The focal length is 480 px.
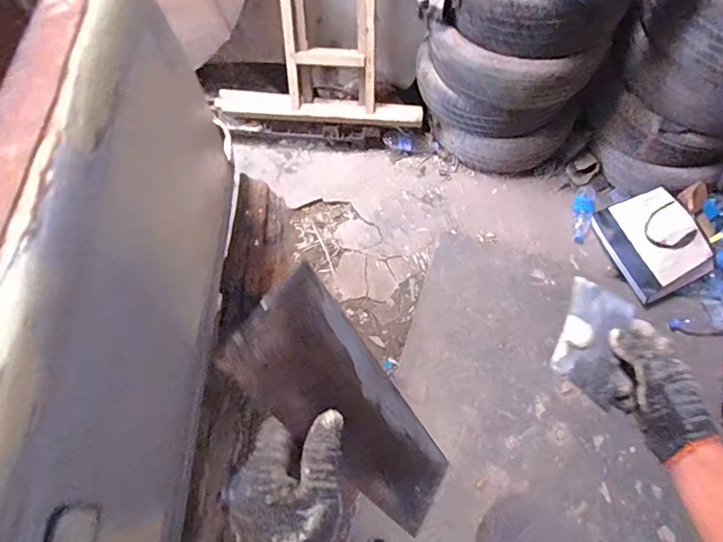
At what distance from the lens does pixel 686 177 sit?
5.001 ft

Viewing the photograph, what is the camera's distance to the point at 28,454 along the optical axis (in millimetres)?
392

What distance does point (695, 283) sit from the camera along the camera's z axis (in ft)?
4.473

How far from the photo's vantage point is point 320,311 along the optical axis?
34.4 centimetres

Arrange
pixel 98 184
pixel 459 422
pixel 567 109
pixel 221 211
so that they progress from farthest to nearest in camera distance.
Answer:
pixel 567 109
pixel 459 422
pixel 221 211
pixel 98 184

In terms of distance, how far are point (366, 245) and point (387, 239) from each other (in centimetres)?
7.6

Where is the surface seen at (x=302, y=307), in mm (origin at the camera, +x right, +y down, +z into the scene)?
(-39, 25, 328)

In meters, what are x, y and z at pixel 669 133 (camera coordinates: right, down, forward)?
(0.969, -0.435, 1.450)

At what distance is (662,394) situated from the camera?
414mm

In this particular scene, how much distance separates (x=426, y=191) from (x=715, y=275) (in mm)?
952

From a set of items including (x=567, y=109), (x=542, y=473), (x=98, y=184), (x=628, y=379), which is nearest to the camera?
(x=628, y=379)

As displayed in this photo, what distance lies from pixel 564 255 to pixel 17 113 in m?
1.506

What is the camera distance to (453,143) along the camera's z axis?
1733 mm

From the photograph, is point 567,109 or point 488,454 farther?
point 567,109

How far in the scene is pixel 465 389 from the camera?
1403mm

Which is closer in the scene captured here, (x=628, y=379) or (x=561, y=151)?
(x=628, y=379)

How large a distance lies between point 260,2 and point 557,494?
1.672 m

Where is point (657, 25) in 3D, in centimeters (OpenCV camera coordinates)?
(81.8, -68.0, 127.5)

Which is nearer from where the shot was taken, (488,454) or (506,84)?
(488,454)

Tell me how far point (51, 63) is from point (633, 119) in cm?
158.7

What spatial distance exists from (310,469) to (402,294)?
1.262 meters

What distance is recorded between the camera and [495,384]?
1.397 meters

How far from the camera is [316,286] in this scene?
339 mm
